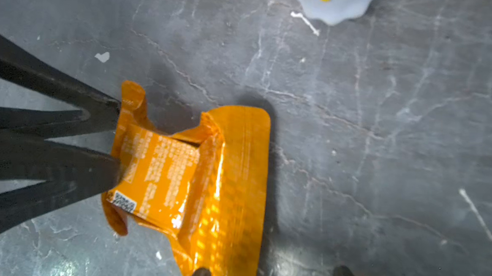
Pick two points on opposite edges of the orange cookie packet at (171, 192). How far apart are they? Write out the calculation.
True span: about 6.1 cm
Opposite edges: (119, 183), (264, 209)
Span in the image = sqrt((264 - 119)^2 + (209 - 183)^2) = 147 px
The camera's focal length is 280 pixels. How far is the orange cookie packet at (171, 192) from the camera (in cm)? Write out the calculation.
Depth = focal length * true span / span in the image = 280 * 6.1 / 147 = 11.6 cm
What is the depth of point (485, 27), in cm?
9.1
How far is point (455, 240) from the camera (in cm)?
8.7
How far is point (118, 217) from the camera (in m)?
0.124
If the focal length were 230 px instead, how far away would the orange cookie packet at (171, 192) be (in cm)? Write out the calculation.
Depth = focal length * true span / span in the image = 230 * 6.1 / 147 = 9.5 cm
